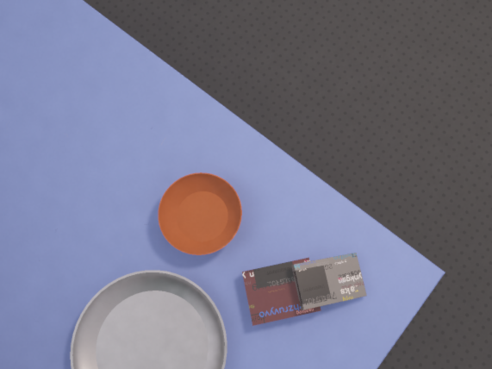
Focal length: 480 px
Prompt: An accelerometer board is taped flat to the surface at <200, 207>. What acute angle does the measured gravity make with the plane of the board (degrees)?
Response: 90 degrees

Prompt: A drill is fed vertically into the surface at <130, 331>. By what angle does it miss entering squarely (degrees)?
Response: 0 degrees

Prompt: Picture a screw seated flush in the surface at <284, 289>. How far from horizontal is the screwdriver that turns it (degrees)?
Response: 90 degrees

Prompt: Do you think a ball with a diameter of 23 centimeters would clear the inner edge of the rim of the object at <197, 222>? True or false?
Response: False

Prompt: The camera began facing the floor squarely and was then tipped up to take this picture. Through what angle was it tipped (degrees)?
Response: 15 degrees

